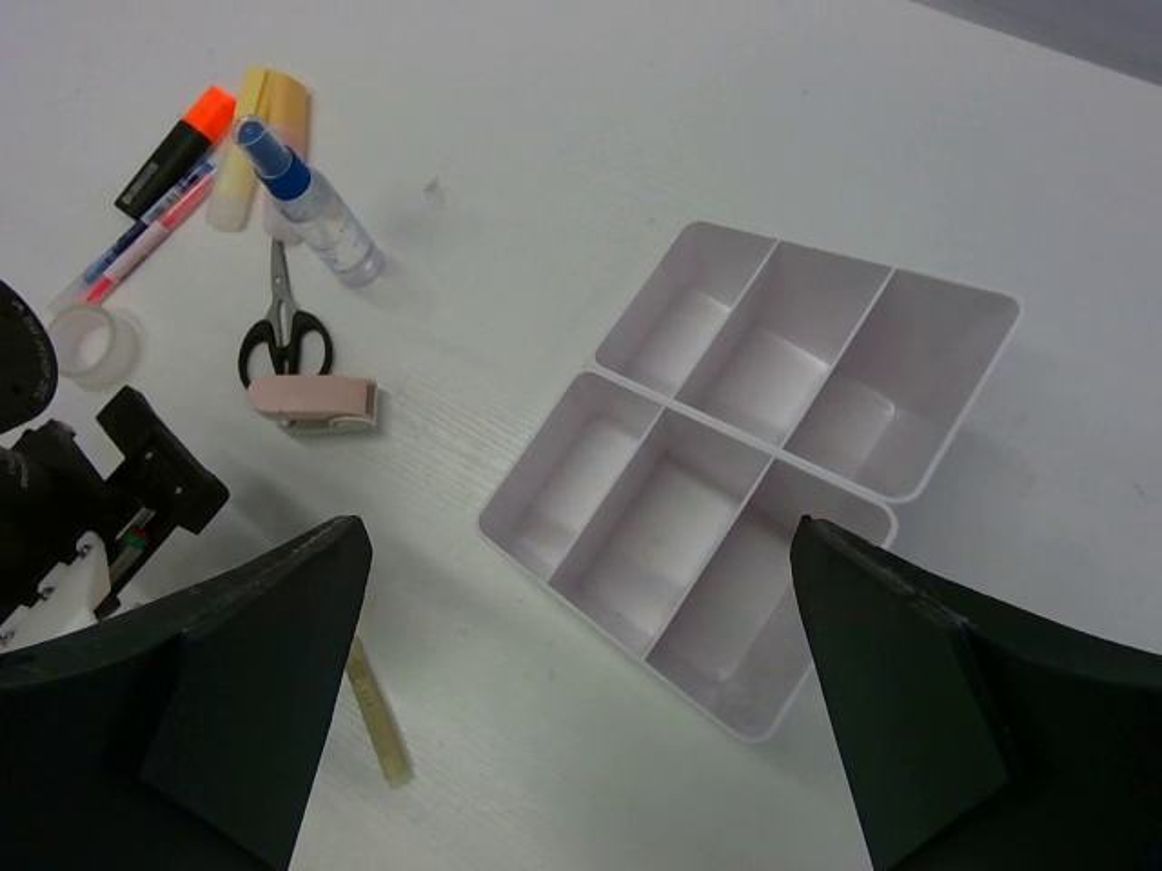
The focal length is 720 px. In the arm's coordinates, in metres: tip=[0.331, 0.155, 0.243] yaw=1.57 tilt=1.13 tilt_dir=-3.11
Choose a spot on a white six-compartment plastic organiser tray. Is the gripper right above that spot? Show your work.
White six-compartment plastic organiser tray: pixel (661, 508)
Going straight down, the gripper lands at: (622, 595)
Offset right in the picture ≈ 0.022 m
Offset up in the picture ≈ 0.045 m
Picture right, in the arm's axes = (cos(yaw), sin(yaw)) = (cos(1.57), sin(1.57)) = (0.001, 1.000)
Picture up, in the arm's axes = (-sin(yaw), cos(yaw)) = (-1.000, 0.001)
Move = offset right * picture right + offset up * picture up = 0.022 * (0.001, 1.000) + 0.045 * (-1.000, 0.001) = (-0.045, 0.022) m
New position = tip + move = (0.331, 0.155) + (-0.045, 0.022) = (0.286, 0.177) m
Length of the move = sqrt((-0.045)^2 + 0.022^2) = 0.050 m
Lined up (within 0.02 m)? 0.050 >= 0.02, so no
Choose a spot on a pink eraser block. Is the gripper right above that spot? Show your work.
Pink eraser block: pixel (313, 403)
Going straight down, the gripper lands at: (622, 595)
Offset right in the picture ≈ -0.166 m
Offset up in the picture ≈ 0.103 m
Picture right, in the arm's axes = (cos(yaw), sin(yaw)) = (cos(1.57), sin(1.57)) = (0.001, 1.000)
Picture up, in the arm's axes = (-sin(yaw), cos(yaw)) = (-1.000, 0.001)
Move = offset right * picture right + offset up * picture up = -0.166 * (0.001, 1.000) + 0.103 * (-1.000, 0.001) = (-0.103, -0.166) m
New position = tip + move = (0.331, 0.155) + (-0.103, -0.166) = (0.228, -0.011) m
Length of the move = sqrt((-0.103)^2 + (-0.166)^2) = 0.195 m
Lined up (within 0.02 m)? 0.195 >= 0.02, so no
